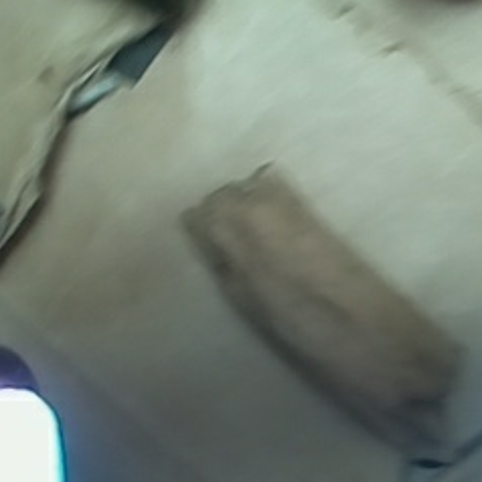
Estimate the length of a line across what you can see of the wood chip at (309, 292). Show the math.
True size ~ 6.3 cm
Opposite edges: (206, 194), (445, 420)
Size in pixels = sqrt((445 - 206)**2 + (420 - 194)**2) = 329 px
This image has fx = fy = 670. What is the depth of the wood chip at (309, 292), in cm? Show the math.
Depth = focal length * true size / size in pixels = 670 * 6.3 / 329 = 12.8 cm
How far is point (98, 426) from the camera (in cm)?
12.9
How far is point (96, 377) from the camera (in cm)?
13.0
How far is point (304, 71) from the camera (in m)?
0.134
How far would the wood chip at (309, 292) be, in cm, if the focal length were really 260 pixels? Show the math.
Depth = focal length * true size / size in pixels = 260 * 6.3 / 329 = 5.0 cm
